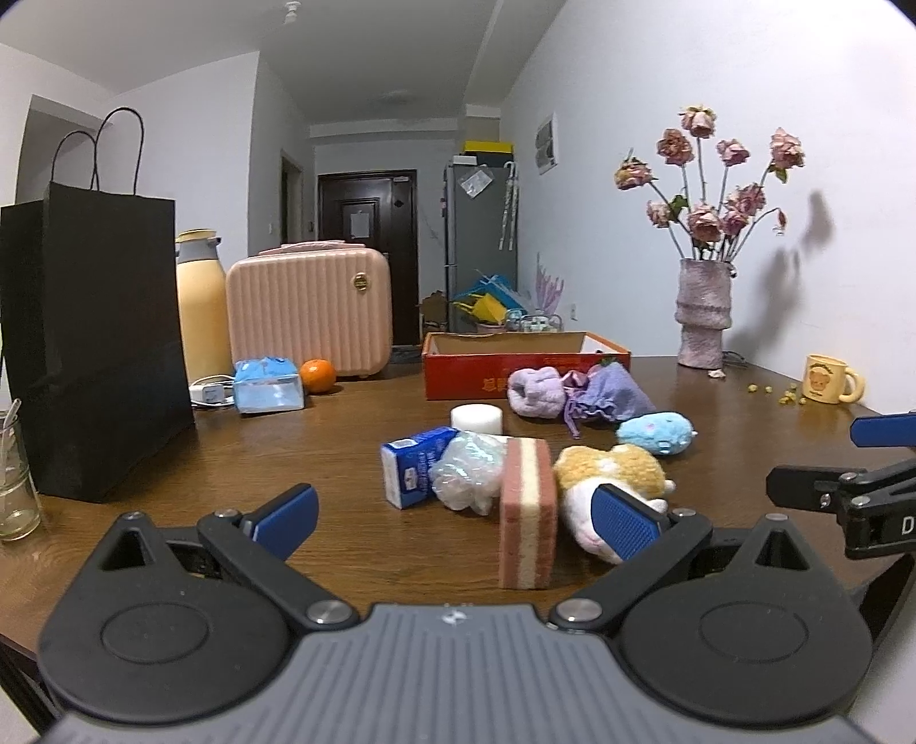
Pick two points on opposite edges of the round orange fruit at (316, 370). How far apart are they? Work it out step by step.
Real span ≈ 5.8 cm
Edges: (312, 359), (325, 392)
Apparent span = √((325 − 312)² + (392 − 359)²) = 35 px
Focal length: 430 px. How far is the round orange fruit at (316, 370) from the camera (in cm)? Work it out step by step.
Distance from the camera = focal length × real span / apparent span = 430 × 5.8 / 35 = 71.3 cm
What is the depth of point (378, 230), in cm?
472.9
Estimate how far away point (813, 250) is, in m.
0.650
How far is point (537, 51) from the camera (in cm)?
221.6
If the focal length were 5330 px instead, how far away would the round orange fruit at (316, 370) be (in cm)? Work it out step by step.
Distance from the camera = focal length × real span / apparent span = 5330 × 5.8 / 35 = 883.3 cm
